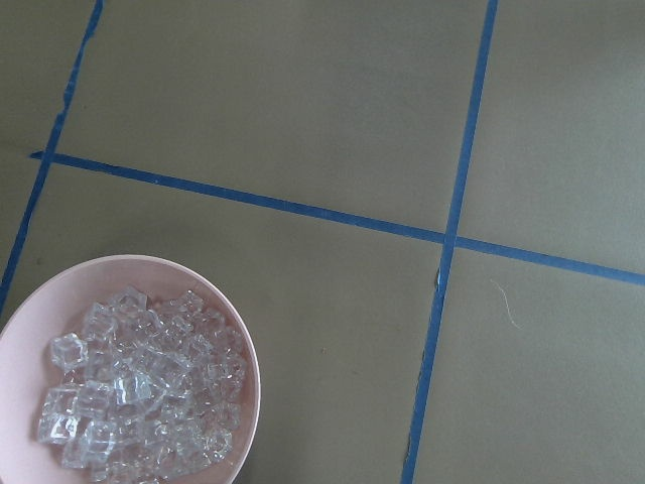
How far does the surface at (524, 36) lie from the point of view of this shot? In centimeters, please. The range from the camera to the surface at (524, 36) is 47.9 centimeters.
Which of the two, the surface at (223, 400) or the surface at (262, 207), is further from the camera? When the surface at (223, 400) and the surface at (262, 207) are compared by camera distance, the farther is the surface at (262, 207).
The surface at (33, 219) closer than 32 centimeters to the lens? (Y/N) N.
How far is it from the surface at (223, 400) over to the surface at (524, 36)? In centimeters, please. distance from the surface at (223, 400) to the surface at (524, 36) is roughly 45.9 centimeters
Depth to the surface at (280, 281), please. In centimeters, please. The surface at (280, 281) lies at roughly 44.1 centimeters from the camera.
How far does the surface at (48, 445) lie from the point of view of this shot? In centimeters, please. In camera coordinates, the surface at (48, 445) has a depth of 37.1 centimeters.
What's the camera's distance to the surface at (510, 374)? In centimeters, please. The z-distance from the camera to the surface at (510, 374) is 42.4 centimeters.
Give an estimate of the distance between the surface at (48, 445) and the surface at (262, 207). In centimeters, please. The straight-line distance between the surface at (48, 445) and the surface at (262, 207) is 26.6 centimeters.
